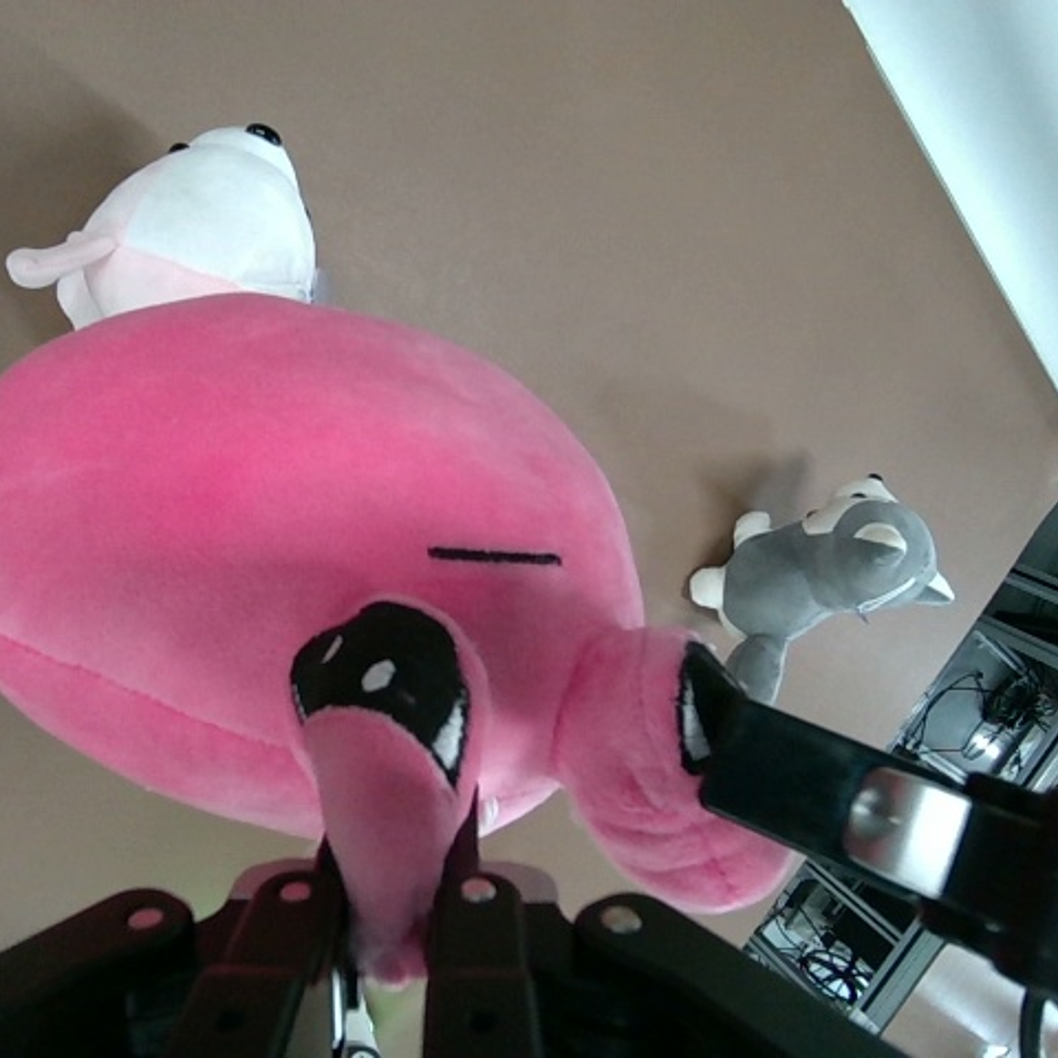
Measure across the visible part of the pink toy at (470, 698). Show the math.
Real size ≈ 18.4 cm
Opposite edges: (24, 362), (742, 903)
Size in pixels = sqrt((742 - 24)^2 + (903 - 362)^2) = 899 px
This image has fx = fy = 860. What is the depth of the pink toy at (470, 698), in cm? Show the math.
Distance from the camera = focal length * real size / size in pixels = 860 * 18.4 / 899 = 17.6 cm
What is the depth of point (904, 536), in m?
0.675
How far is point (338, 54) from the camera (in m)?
0.506
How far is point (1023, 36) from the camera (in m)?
0.755
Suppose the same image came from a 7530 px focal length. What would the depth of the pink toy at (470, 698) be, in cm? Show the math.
Distance from the camera = focal length * real size / size in pixels = 7530 * 18.4 / 899 = 154.1 cm
